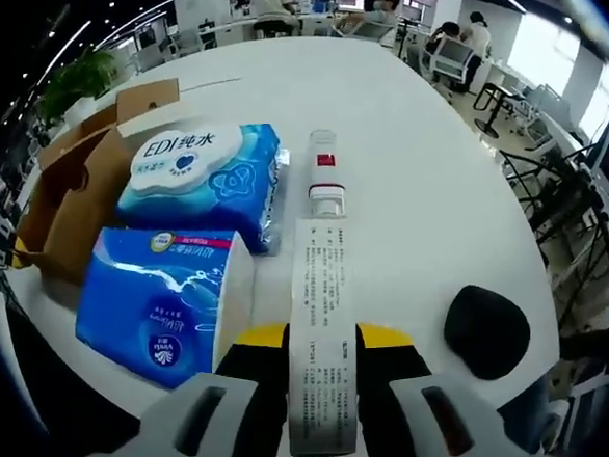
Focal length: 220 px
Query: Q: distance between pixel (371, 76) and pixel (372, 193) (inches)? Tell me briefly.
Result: Around 14.1 inches, point to point.
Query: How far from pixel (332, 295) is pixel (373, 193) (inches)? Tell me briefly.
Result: The distance is about 5.2 inches.
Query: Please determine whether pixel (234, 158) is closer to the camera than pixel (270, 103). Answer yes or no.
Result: Yes.
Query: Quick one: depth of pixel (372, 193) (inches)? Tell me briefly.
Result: Approximately 7.9 inches.
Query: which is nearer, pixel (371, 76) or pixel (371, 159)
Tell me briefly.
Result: Pixel (371, 159), I think.
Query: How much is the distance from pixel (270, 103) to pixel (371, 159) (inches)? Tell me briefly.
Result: Around 7.5 inches, point to point.
